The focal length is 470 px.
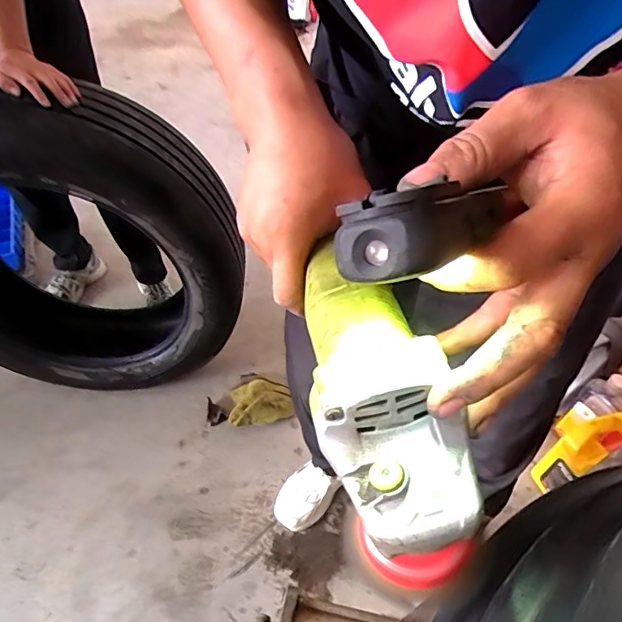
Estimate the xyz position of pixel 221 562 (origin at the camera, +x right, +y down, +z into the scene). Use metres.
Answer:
(-0.195, 0.547, 0.953)

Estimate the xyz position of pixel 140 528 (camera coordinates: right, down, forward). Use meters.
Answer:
(-0.383, 0.491, 0.991)

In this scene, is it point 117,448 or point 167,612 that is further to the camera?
point 117,448

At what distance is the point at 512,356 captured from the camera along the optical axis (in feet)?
0.645

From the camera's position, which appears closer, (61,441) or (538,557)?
(538,557)

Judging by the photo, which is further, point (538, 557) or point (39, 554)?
point (39, 554)

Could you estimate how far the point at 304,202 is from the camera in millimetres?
291

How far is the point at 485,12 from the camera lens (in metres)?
0.209

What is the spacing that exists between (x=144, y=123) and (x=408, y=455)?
0.876 m

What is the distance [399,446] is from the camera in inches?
8.47

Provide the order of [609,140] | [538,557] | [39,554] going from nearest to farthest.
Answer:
[609,140] → [538,557] → [39,554]

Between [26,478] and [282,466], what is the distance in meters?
0.620

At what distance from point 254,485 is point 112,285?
0.898 meters

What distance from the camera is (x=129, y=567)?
3.042 ft

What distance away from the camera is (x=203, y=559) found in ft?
3.128

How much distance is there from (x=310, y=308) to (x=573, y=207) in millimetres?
140

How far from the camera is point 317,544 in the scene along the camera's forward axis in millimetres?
989

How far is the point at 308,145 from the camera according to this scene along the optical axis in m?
0.296

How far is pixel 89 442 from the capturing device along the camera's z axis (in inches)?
45.14

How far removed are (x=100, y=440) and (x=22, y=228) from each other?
3.015ft

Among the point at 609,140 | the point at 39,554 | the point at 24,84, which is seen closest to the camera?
the point at 609,140

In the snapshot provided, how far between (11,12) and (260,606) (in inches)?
47.04

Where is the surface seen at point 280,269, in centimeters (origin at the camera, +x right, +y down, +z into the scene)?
(-2.0, -2.5, 30.4)
